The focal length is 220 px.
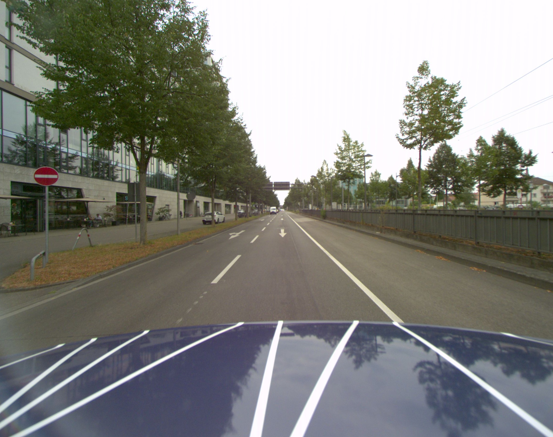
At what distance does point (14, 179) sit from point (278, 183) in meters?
34.0

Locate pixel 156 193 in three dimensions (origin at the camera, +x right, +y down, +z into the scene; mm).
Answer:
(-17975, -3768, 33929)

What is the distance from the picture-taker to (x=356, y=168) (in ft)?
61.4

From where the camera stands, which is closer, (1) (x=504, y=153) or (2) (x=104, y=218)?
(2) (x=104, y=218)

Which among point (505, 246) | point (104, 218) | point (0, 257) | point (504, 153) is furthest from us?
point (504, 153)

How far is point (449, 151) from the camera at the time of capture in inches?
1435

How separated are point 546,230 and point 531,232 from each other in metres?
0.27

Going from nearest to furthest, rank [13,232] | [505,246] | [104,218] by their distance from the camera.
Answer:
[505,246] → [13,232] → [104,218]

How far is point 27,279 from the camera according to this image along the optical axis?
5.18m

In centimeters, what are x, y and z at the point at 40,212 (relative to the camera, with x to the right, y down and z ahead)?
(-1749, -43, 1700)

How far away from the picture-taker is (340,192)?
67.1 meters

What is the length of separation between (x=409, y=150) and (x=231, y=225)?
652 inches

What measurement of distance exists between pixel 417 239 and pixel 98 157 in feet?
96.0

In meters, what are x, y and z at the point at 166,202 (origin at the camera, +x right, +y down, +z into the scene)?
(-17.92, -2.58, 36.88)

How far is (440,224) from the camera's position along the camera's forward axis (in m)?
7.27

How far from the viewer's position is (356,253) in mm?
8042

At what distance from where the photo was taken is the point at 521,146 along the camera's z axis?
2686cm

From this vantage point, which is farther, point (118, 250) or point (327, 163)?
point (327, 163)

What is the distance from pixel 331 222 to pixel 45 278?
19.3 meters

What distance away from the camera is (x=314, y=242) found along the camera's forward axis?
10.9 metres

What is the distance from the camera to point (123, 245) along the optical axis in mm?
11885

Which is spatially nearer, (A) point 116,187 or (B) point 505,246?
(B) point 505,246

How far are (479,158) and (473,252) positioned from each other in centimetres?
1760
